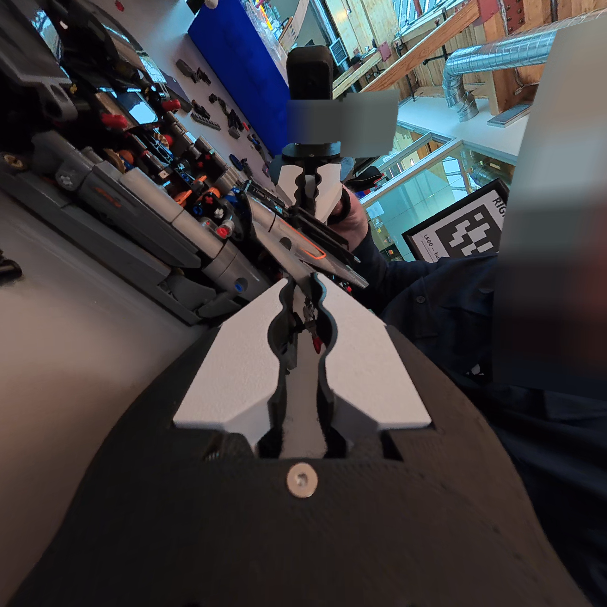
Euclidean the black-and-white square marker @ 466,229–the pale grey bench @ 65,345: 97.7 cm
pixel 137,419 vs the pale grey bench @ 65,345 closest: pixel 137,419
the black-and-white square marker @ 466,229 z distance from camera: 81.6 cm
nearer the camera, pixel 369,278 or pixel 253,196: pixel 253,196
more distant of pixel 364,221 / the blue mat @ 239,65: the blue mat @ 239,65
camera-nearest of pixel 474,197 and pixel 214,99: pixel 214,99
